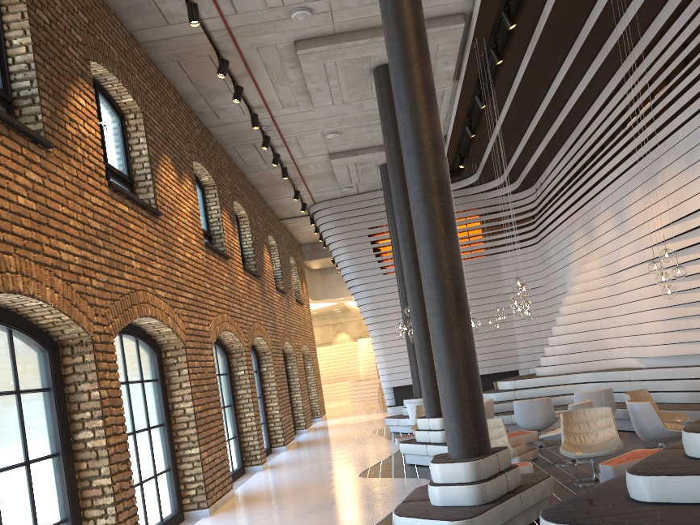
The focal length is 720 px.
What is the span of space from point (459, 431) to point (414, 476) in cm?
394

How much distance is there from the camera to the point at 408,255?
10636 mm

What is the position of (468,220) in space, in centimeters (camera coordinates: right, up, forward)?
(310, 109, 1884)

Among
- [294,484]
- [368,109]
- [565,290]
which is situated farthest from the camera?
[565,290]

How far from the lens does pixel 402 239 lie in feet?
35.1

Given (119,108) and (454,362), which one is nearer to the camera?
(454,362)

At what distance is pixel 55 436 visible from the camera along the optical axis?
241 inches

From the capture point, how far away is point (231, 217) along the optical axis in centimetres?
1389

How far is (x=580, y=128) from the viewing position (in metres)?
13.3

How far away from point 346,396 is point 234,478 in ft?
82.3

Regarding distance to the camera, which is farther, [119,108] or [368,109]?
[368,109]

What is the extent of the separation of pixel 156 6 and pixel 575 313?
29.7 ft

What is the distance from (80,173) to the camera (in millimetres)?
6868

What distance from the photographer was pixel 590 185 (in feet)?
42.1

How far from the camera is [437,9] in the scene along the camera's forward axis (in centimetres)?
989

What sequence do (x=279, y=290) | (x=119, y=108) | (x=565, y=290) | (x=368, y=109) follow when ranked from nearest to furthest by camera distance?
(x=119, y=108), (x=368, y=109), (x=565, y=290), (x=279, y=290)

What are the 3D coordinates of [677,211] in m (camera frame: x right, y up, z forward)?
(4.23, 0.66, 9.27)

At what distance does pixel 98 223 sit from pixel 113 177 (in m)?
1.60

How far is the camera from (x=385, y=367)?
19251 millimetres

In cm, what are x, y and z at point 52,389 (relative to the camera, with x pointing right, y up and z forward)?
(-258, -111, 618)

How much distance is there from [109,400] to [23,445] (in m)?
1.01

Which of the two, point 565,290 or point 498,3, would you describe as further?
point 565,290

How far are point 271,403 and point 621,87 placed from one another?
9.37m
